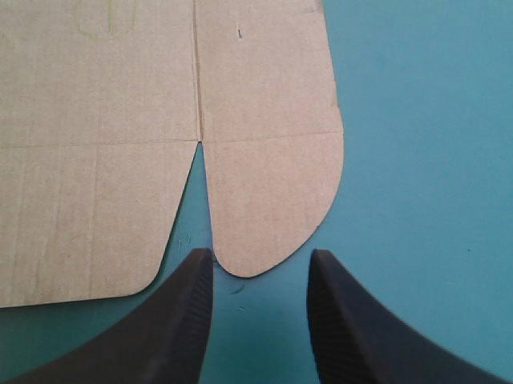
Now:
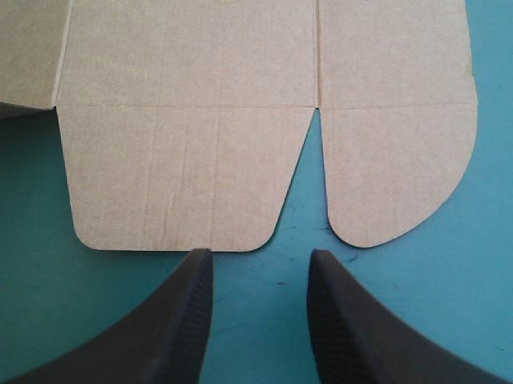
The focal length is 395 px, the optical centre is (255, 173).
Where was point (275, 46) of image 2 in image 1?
[155, 81]
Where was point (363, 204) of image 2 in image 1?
[246, 233]
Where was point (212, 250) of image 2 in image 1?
[92, 297]
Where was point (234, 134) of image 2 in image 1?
[114, 172]
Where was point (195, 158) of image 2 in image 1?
[71, 200]
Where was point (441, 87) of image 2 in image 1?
[311, 118]
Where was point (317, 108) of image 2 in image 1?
[200, 141]
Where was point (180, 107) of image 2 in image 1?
[54, 147]
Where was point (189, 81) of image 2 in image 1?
[64, 119]
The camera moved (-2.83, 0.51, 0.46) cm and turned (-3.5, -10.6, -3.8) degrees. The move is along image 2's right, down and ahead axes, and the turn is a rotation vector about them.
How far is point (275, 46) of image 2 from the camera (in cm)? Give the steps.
Same point in image 1: (155, 81)
Lens distortion: small
Corrected for the turn = (155, 81) rotated by (3.5, 10.6, 3.8) degrees = (236, 54)
Shift in x = 236 - 275 = -39 px
Pixels from centre = 236 - 255 = -19 px
Depth = (focal length · move right - pixels from centre · move ahead) / shift = (395 · (-2.83) - (-19) · 0.46) / (-39) = (-1117.85 - (-8.74)) / (-39) = -1109.11 / (-39) = 28.4 cm
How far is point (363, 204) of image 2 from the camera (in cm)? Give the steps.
Same point in image 1: (246, 233)
Lens distortion: small
Corrected for the turn = (246, 233) rotated by (3.5, 10.6, 3.8) degrees = (316, 211)
Shift in x = 316 - 363 = -47 px
Pixels from centre = 316 - 255 = 61 px
Depth = (focal length · move right - pixels from centre · move ahead) / shift = (395 · (-2.83) - 61 · 0.46) / (-47) = (-1117.85 - 28.06) / (-47) = -1145.91 / (-47) = 24.4 cm
